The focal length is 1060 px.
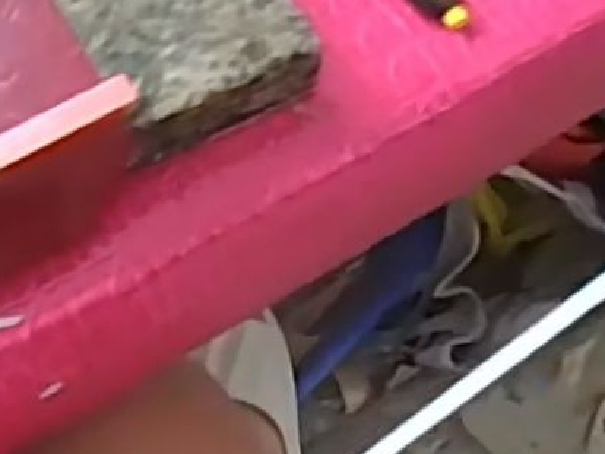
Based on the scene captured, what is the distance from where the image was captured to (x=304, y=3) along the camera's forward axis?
34.5cm

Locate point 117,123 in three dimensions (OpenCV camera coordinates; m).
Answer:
(-0.051, -0.029, 0.291)

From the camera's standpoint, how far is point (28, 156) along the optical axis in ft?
0.921

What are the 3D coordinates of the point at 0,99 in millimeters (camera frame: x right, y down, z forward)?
(-85, -36, 292)

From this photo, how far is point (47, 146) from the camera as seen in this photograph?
282 millimetres

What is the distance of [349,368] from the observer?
37.10 inches

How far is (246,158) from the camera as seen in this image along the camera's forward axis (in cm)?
32.1

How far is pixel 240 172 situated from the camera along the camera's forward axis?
0.319 m

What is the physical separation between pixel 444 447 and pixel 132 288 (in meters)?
0.785

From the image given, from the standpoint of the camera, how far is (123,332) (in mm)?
318

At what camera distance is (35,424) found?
0.332 metres

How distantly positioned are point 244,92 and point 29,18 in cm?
6.8

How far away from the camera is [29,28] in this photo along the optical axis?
0.303m

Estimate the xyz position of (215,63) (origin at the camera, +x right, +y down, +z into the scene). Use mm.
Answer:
(-25, -47, 302)
